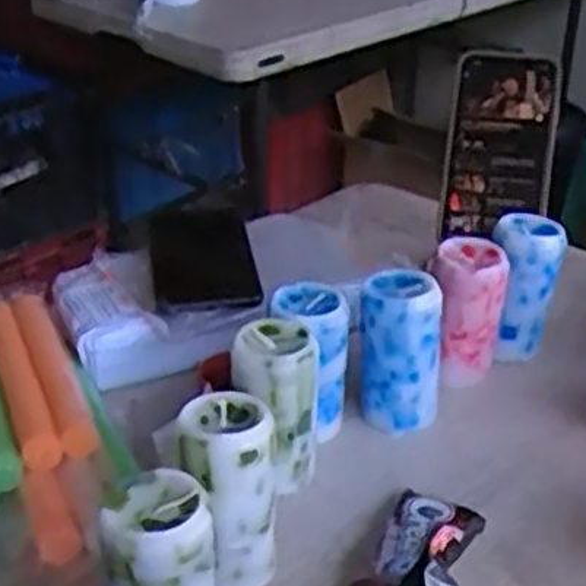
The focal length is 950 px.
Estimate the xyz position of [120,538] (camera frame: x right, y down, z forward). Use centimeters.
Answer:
(-7.5, 10.6, 40.8)

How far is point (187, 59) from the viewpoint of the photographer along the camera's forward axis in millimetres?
1472

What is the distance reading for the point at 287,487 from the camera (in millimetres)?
562

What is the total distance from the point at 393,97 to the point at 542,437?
2.105 m

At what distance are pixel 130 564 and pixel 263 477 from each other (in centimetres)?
8.9

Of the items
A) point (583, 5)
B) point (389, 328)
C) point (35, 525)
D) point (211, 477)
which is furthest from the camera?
point (583, 5)

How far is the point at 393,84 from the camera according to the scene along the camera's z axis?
2658mm

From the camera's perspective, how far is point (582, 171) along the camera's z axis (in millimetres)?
1863

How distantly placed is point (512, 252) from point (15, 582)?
38.8 centimetres

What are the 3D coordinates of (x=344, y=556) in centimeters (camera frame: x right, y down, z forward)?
(2.9, 14.7, 52.9)

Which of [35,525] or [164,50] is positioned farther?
[164,50]

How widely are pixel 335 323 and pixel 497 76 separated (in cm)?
30.2

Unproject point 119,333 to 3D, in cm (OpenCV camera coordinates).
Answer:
(-11.9, 2.8, 64.4)

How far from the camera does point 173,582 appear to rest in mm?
412

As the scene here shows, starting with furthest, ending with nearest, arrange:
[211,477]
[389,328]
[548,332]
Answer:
[548,332]
[389,328]
[211,477]

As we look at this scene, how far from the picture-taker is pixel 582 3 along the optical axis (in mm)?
2178

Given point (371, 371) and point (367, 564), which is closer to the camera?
point (367, 564)

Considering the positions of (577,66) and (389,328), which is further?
(577,66)

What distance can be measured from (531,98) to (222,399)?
398 mm

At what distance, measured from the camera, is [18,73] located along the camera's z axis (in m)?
2.127

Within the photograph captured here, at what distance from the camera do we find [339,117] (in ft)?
8.438

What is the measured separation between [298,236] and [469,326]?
20.8cm

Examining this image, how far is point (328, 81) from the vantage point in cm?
244.5
